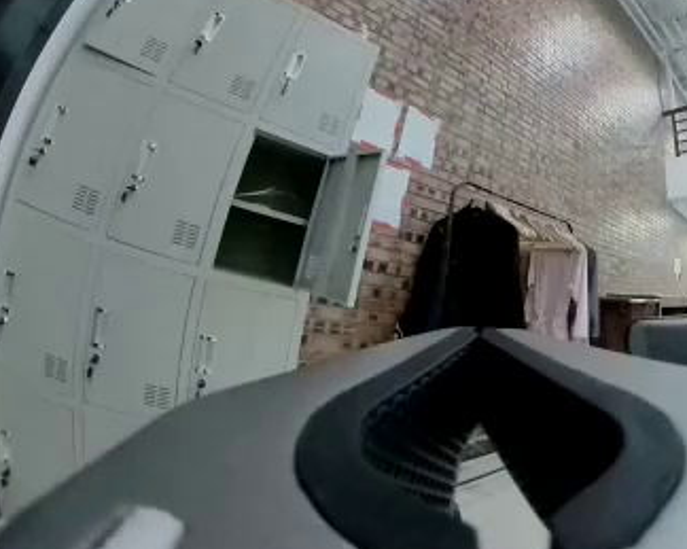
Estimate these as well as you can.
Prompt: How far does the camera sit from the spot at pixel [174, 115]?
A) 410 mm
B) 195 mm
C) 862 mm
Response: C

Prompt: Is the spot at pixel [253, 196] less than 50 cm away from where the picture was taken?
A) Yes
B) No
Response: B

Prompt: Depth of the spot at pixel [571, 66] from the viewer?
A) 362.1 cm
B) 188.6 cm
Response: B

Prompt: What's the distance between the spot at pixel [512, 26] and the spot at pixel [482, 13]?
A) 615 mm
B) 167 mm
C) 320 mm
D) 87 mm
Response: C

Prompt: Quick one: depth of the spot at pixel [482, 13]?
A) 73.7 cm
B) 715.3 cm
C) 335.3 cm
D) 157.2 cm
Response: D

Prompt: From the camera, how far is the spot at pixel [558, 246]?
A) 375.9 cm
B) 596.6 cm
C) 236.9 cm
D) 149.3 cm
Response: D

